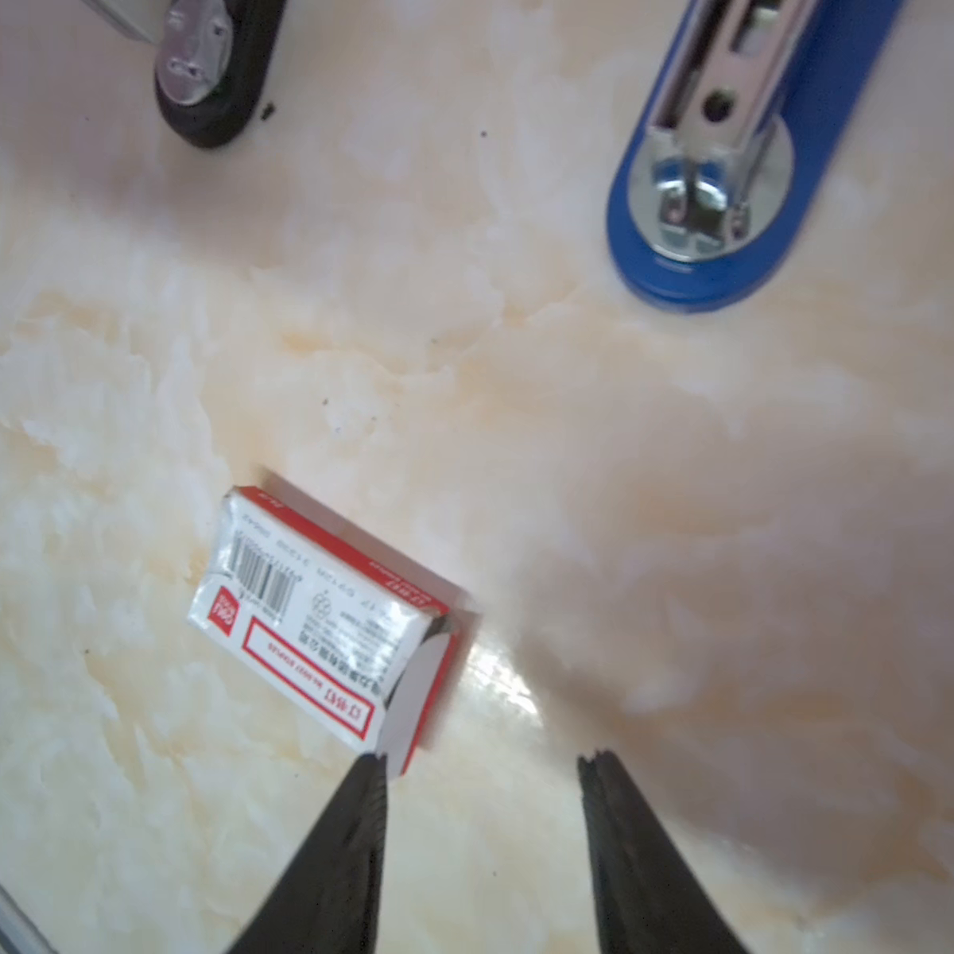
Prompt: Which direction in the picture, left or right, would the blue-based stapler travel if it were pushed directly away from the gripper? Return JSON.
Response: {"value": "right"}

Prompt: If you counted objects on each side of the photo's vertical midline, which side's count, left or right, would include the blue-based stapler? Return JSON.
Response: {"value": "right"}

